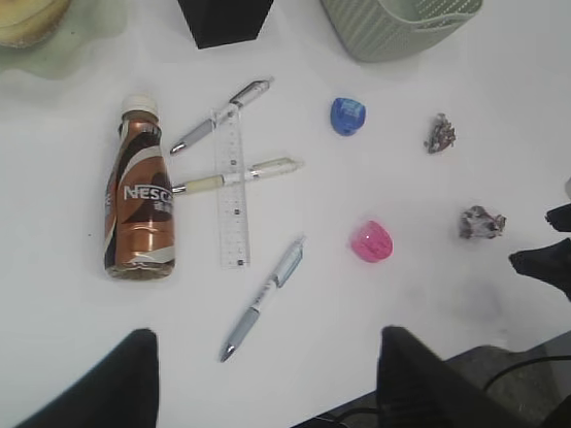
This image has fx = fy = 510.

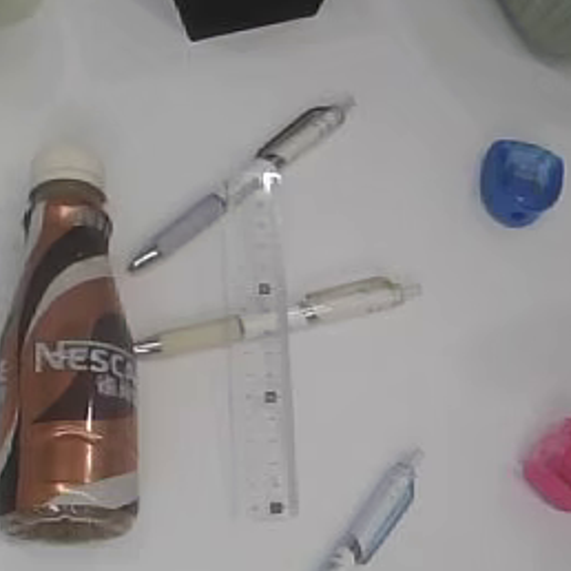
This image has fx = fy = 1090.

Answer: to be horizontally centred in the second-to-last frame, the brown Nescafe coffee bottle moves right.
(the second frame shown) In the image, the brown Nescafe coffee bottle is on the left.
